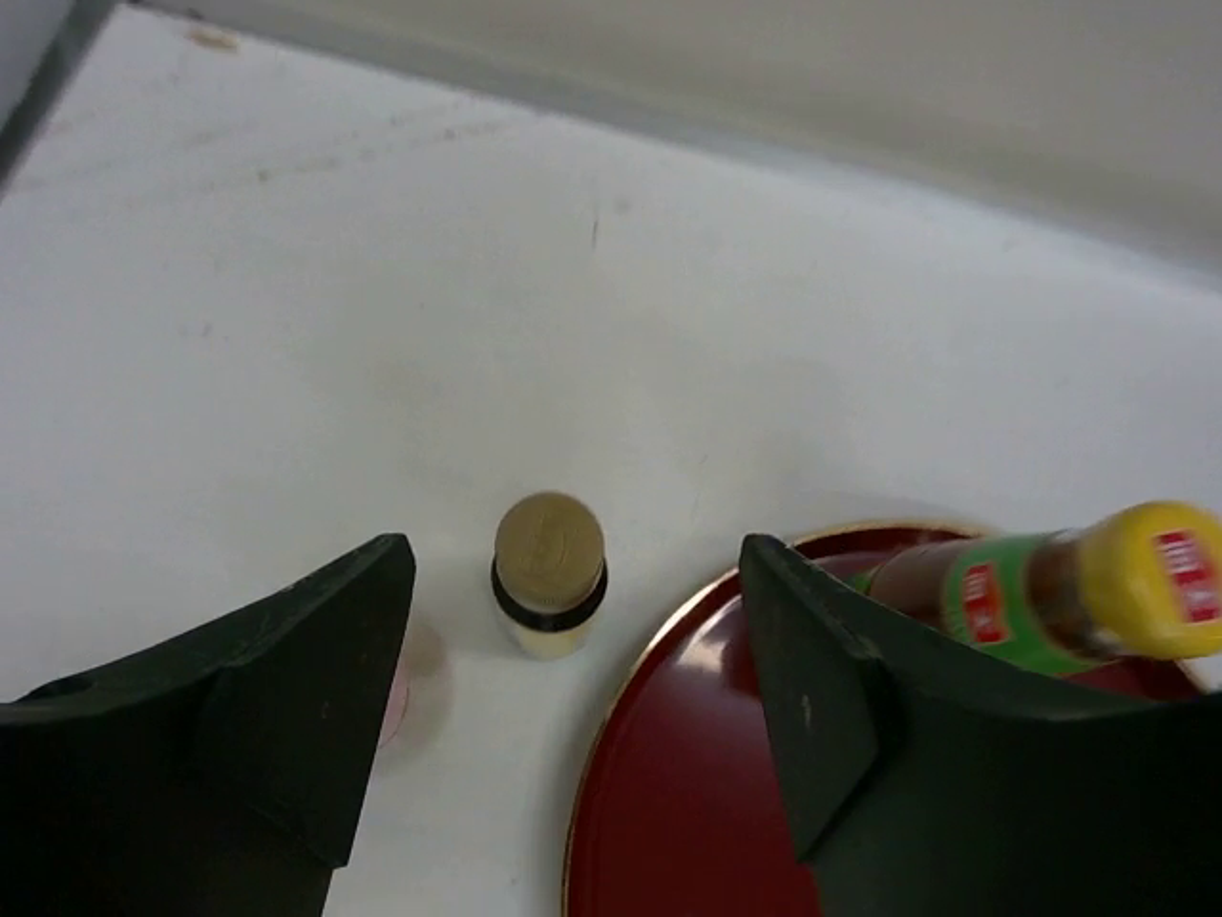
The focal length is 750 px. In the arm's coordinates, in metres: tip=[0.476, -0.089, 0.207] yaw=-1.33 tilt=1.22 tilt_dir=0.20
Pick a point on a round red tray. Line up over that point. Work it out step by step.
Round red tray: at (676, 831)
Spot straight below the gripper: (560, 588)
Offset right in the picture ≈ 0.059 m
Offset up in the picture ≈ -0.075 m
Picture right, in the arm's axes = (cos(yaw), sin(yaw)) = (cos(-1.33), sin(-1.33)) = (0.238, -0.971)
Picture up, in the arm's axes = (-sin(yaw), cos(yaw)) = (0.971, 0.238)
Move = offset right × picture right + offset up × picture up = 0.059 × (0.238, -0.971) + (-0.075) × (0.971, 0.238) = (-0.059, -0.075) m
Goal = tip + move = (0.476, -0.089) + (-0.059, -0.075) = (0.417, -0.164) m
Length of the move = √((-0.059)² + (-0.075)²) = 0.095 m
Lined up before moving (within 0.02 m)? 0.095 ≥ 0.02, so no
